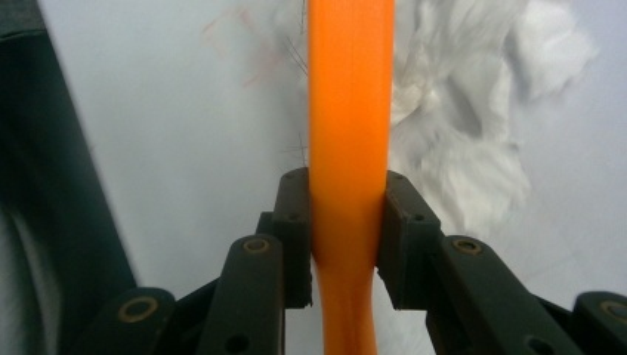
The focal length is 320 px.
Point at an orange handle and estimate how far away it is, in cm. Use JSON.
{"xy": [351, 24], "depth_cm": 7.8}
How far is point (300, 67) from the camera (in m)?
0.17
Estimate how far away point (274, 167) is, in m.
0.17
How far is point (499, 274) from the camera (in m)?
0.06
